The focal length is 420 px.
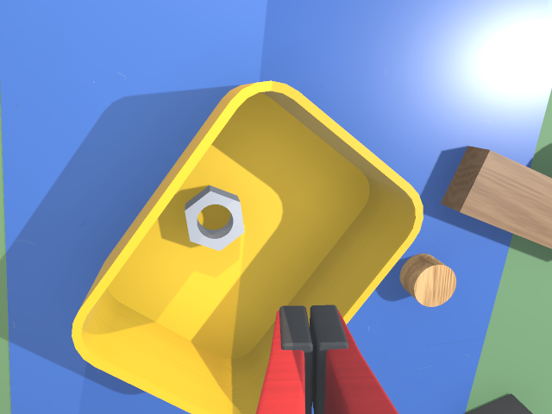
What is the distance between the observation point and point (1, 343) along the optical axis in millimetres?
262

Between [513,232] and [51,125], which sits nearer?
[51,125]

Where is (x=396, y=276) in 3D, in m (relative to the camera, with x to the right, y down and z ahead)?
(0.086, 0.049, 0.301)

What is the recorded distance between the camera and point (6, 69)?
224mm

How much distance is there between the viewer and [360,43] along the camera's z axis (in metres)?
0.255

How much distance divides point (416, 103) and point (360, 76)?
4.1 cm

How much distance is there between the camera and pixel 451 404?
34.2 cm

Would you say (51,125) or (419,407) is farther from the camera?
(419,407)

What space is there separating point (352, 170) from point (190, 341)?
155 millimetres

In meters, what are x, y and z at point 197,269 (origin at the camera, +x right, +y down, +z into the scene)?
(-0.050, 0.040, 0.269)

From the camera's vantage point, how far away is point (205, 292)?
0.275 m

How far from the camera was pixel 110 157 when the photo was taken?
24.5 cm

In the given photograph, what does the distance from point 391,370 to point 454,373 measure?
5.6 cm

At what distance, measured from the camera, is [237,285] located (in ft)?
0.910

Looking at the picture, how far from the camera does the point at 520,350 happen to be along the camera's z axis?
34.2cm

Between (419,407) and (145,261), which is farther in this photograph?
(419,407)

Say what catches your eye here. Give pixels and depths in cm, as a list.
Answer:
- nut [217,235]: 25.5 cm
- cylinder [428,279]: 28.3 cm
- block [503,195]: 27.4 cm
- bin [285,254]: 27.8 cm

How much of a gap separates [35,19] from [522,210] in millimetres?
311
